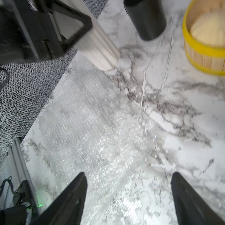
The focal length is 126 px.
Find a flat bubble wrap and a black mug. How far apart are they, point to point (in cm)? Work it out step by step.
Flat bubble wrap: at (94, 132), depth ≈ 35.4 cm
Black mug: at (145, 19), depth ≈ 30.4 cm
Offset in the image plane ≈ 29.7 cm
Depth offset = 35.4 − 30.4 = 5.0 cm
Total distance = √(offset in the image plane² + depth offset²) = √(29.7² + 5.0²) = 30.1 cm
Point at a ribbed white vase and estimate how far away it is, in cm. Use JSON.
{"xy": [101, 52], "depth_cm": 23.0}
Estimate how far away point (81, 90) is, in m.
0.45
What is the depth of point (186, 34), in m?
0.24
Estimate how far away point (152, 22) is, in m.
0.31
